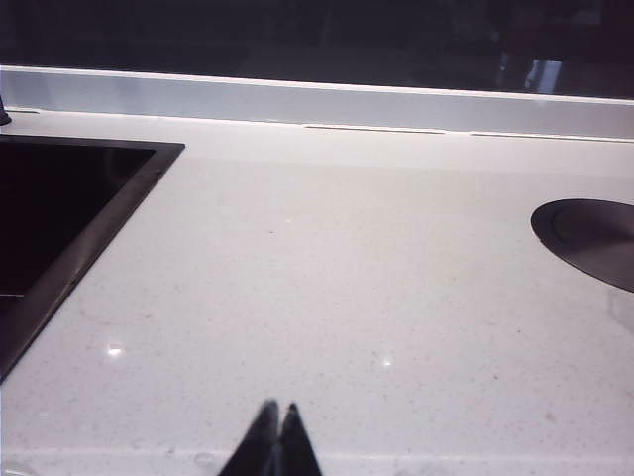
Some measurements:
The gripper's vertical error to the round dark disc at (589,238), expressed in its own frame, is 103 millimeters down.
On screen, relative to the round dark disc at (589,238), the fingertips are lower.
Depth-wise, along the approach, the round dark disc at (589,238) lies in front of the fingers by 267 millimeters.
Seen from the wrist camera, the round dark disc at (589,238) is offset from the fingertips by 227 millimeters to the right.
